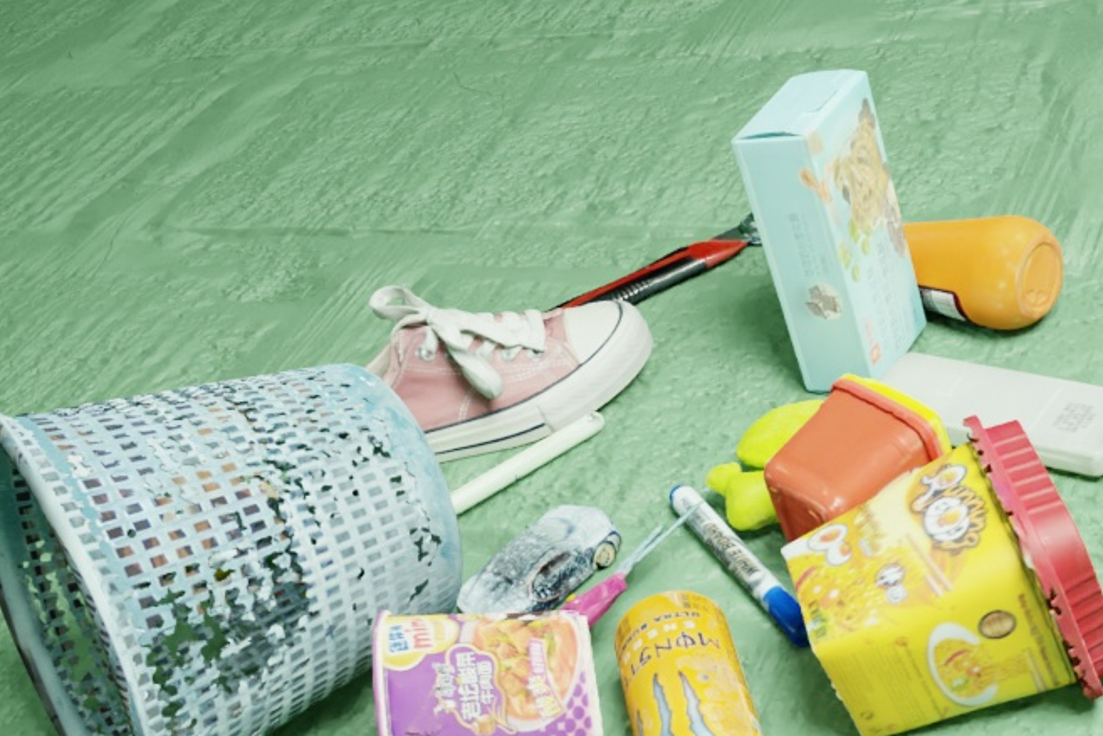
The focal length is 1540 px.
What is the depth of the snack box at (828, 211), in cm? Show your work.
Opposite edges: (793, 76), (868, 376)
Real size parallel to the image plane ≈ 17.8 cm
Apparent size = √((868 − 793)² + (376 − 76)²) = 309 px
Depth = focal length × real size ÷ apparent size = 1540 × 17.8 ÷ 309 = 88.7 cm
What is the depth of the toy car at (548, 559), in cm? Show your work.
Opposite edges: (469, 613), (602, 510)
Real size parallel to the image plane ≈ 9.3 cm
Apparent size = √((602 − 469)² + (613 − 510)²) = 168 px
Depth = focal length × real size ÷ apparent size = 1540 × 9.3 ÷ 168 = 85.3 cm
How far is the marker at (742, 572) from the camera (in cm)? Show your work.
Opposite edges: (672, 489), (808, 639)
Real size parallel to the image plane ≈ 10.8 cm
Apparent size = √((808 − 672)² + (639 − 489)²) = 202 px
Depth = focal length × real size ÷ apparent size = 1540 × 10.8 ÷ 202 = 82.3 cm
